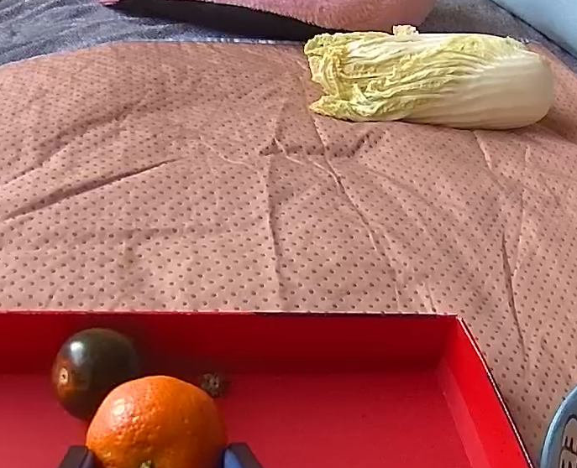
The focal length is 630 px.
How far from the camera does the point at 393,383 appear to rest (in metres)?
0.28

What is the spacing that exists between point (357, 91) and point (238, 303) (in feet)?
0.81

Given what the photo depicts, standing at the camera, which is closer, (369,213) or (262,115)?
(369,213)

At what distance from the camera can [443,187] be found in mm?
422

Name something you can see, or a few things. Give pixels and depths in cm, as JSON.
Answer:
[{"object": "orange mandarin", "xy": [158, 439], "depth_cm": 14.2}, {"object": "napa cabbage", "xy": [431, 78], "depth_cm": 47.6}, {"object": "red tray", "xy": [313, 464], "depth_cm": 23.7}, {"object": "dark tomato", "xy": [95, 371], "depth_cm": 21.9}, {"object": "pink dotted bedspread", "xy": [145, 195], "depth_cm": 36.4}]

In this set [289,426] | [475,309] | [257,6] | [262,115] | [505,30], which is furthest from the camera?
[505,30]

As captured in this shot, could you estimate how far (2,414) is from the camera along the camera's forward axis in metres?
0.23

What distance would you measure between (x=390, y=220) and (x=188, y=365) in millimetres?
175

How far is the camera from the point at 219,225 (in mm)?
355

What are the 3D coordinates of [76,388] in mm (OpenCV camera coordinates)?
(-78, 57, 216)

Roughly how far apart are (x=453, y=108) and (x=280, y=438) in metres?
0.33

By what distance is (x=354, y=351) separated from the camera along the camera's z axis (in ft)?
0.90

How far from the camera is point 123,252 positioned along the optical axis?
325 mm

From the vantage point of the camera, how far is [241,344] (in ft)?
0.85

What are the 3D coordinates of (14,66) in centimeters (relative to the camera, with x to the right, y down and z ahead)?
(-23.4, -15.5, 50.2)

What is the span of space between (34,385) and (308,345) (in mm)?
119

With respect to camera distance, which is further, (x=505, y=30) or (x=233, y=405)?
(x=505, y=30)

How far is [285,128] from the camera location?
0.45m
